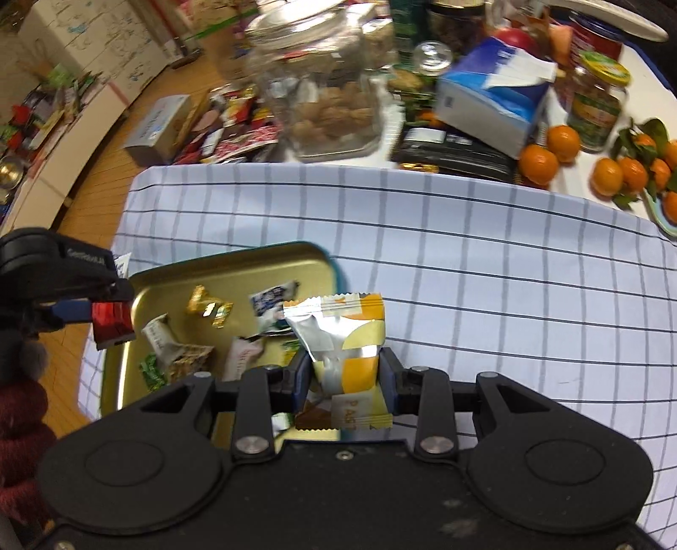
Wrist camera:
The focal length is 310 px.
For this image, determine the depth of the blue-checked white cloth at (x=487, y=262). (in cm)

Approximately 27.2cm.

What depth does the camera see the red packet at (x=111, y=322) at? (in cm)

Approximately 20.0cm.

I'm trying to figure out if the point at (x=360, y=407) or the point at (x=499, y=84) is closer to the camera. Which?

The point at (x=360, y=407).

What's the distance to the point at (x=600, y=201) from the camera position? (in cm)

Approximately 26.2cm.

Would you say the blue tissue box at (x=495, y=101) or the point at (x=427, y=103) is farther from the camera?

The point at (x=427, y=103).

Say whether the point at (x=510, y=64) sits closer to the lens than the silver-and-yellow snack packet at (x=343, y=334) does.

No.

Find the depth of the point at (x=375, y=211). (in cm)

Approximately 30.0cm.

